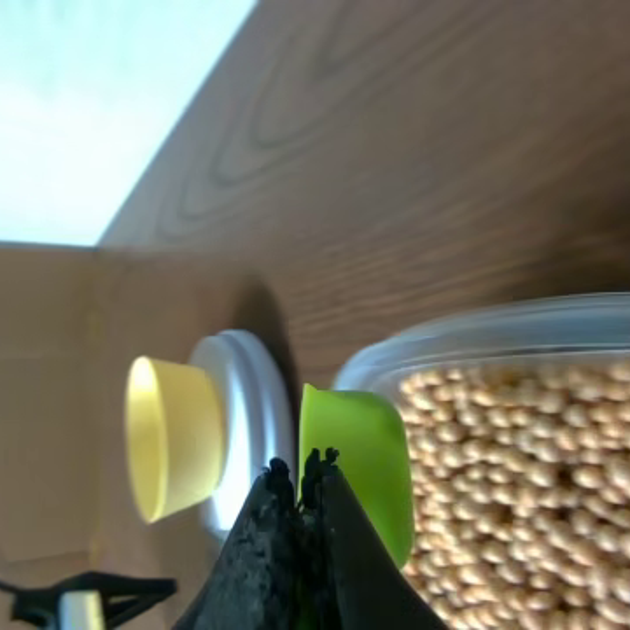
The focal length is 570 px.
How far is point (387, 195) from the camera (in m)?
0.297
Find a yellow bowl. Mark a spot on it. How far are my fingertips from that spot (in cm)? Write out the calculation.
Where the fingertips would meet: at (282, 520), depth ≈ 9.5 cm
Yellow bowl: at (174, 405), depth ≈ 37.9 cm
Forward = object depth - fingertip depth = 37.9 - 9.5 = 28.4 cm
Right of the fingertips ≈ -7.3 cm
Down from the fingertips ≈ 2.7 cm
Distance = √(forward² + right² + down²) = √(28.4² + (-7.3)² + 2.7²) = 29.4 cm
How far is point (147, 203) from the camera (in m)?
0.757
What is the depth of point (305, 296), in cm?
37.5
